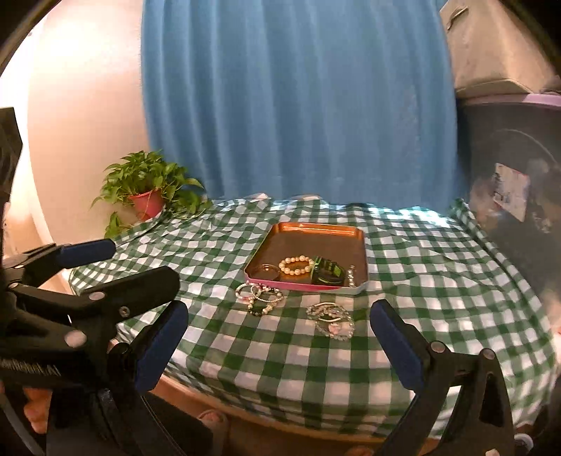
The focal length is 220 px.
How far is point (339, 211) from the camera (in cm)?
70.9
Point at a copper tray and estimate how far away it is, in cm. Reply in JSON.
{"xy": [316, 238], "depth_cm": 56.8}
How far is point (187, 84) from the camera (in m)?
0.625
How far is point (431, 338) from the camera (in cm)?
24.8
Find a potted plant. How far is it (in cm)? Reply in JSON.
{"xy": [147, 196], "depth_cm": 68.6}
